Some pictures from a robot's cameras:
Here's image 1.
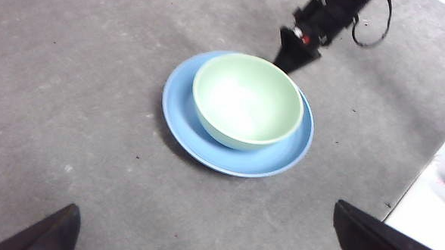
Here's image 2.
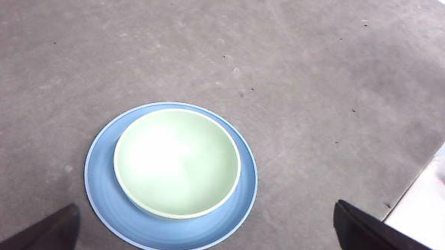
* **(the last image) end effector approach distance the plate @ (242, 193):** 256 millimeters
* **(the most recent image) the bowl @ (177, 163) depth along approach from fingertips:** 285 millimeters
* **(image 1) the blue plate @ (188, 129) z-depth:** 458 millimeters
